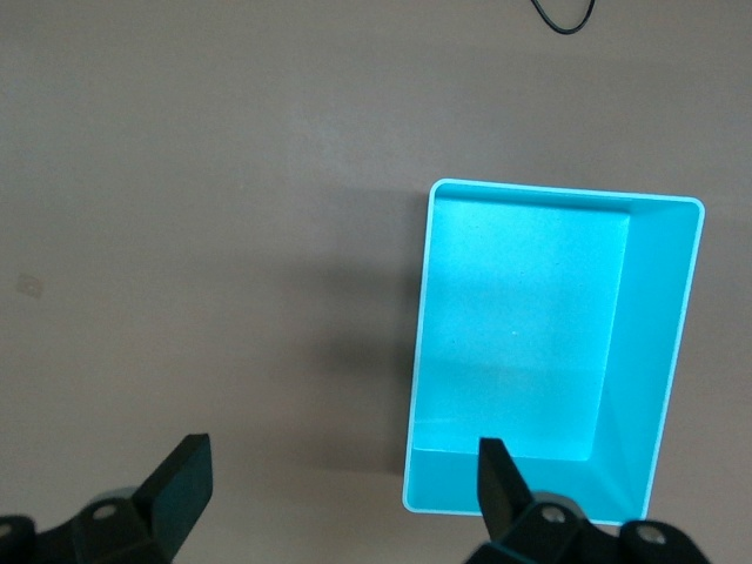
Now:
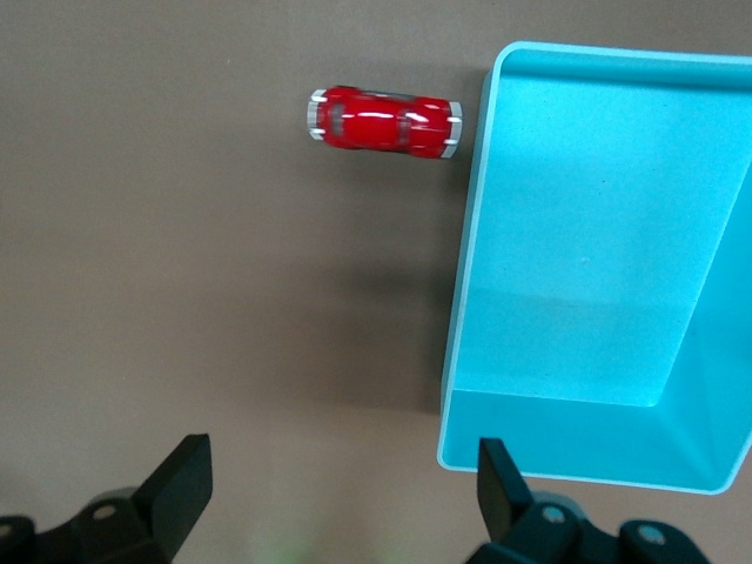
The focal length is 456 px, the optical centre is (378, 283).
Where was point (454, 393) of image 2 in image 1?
[417, 452]
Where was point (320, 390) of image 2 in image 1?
[300, 454]
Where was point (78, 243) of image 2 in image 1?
[102, 323]
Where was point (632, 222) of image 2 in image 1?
[547, 303]
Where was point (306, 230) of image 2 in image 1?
[294, 312]
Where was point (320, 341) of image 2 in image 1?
[302, 407]
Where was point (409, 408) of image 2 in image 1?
[379, 469]
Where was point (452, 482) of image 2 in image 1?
[420, 545]
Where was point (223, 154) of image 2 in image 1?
[232, 252]
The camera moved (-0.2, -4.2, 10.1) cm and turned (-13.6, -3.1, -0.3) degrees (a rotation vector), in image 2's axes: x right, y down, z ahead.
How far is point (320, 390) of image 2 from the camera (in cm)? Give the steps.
Same point in image 1: (300, 454)
Lens distortion: small
Corrected for the turn = (300, 454) rotated by (13.6, 3.1, 0.3) degrees = (328, 338)
Shift in y = 338 - 390 = -52 px
Pixels from centre = 338 - 283 = 55 px
Depth = (focal length × move down - pixels from centre × move ahead) / shift = (456 × (-4.2) - 55 × 10.1) / (-52) = (-1915.2 - 555.5) / (-52) = -2470.7 / (-52) = 47.5 cm
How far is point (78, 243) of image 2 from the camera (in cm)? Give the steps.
Same point in image 1: (102, 323)
Lens distortion: small
Corrected for the turn = (102, 323) rotated by (13.6, 3.1, 0.3) degrees = (133, 213)
Shift in x = 133 - 78 = 55 px
Pixels from centre = 133 - 378 = -245 px
Depth = (focal length × move right - pixels from centre × move ahead) / shift = (456 × (-0.2) - (-245) × 10.1) / 55 = (-91.2 - (-2474.5)) / 55 = 2383.3 / 55 = 43.3 cm
